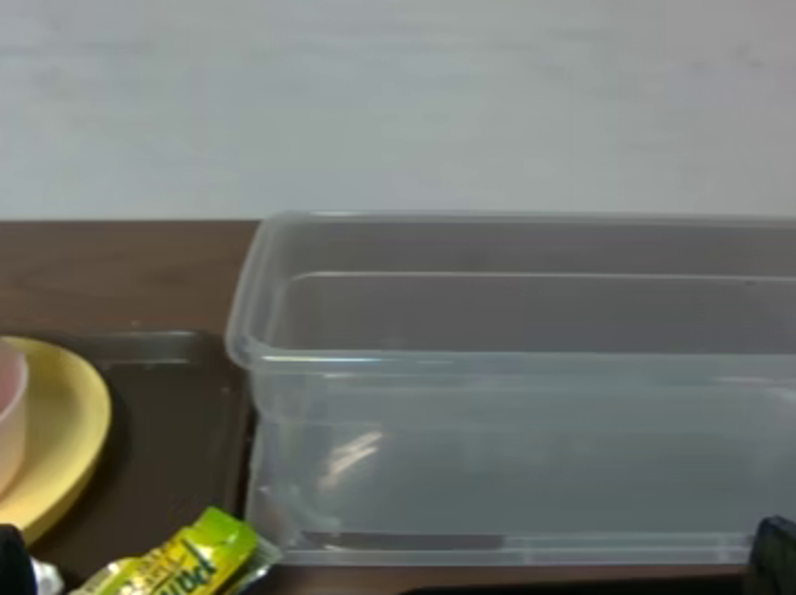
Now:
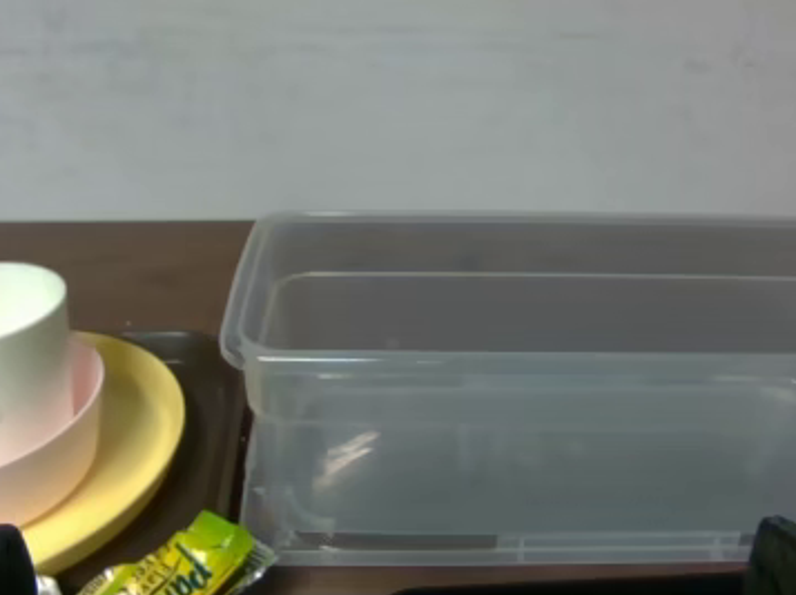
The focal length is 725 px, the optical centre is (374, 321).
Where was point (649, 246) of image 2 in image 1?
[656, 246]
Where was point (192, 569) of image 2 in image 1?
[197, 564]
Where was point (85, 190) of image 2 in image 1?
[91, 189]
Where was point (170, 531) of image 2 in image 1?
[167, 528]
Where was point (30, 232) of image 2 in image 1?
[33, 231]
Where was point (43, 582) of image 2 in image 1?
[44, 573]
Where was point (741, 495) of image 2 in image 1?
[747, 497]
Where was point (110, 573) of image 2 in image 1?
[114, 566]
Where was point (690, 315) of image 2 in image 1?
[695, 316]
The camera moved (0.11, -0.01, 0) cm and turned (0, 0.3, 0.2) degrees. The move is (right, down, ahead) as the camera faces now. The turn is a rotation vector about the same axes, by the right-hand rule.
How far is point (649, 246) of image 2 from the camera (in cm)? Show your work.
Same point in image 1: (656, 246)
Lens distortion: small
Without the rotation = (656, 246) rotated by (0, -0.3, -0.2) degrees = (651, 245)
Parallax in x = 651 - 649 = 2 px, too small to triangulate
Depth ≈ 36.4 cm
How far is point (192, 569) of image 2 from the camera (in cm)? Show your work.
Same point in image 1: (197, 564)
Lens distortion: small
Without the rotation = (197, 564) rotated by (0, -0.3, -0.2) degrees = (194, 565)
Parallax in y = 565 - 569 = -4 px, too small to triangulate
Depth ≈ 26.5 cm
